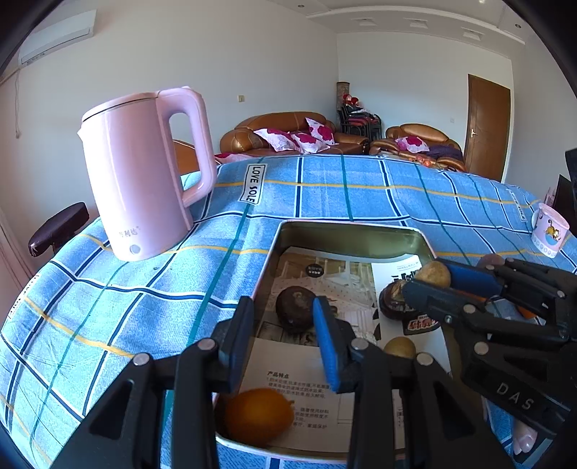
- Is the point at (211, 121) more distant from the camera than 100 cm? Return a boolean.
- True
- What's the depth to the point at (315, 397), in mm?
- 121 mm.
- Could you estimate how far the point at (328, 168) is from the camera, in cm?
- 36.9 cm.
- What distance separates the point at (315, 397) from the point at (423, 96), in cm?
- 445.8 cm.
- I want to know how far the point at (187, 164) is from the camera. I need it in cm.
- 93.9 cm.
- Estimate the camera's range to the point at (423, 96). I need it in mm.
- 2610 mm.
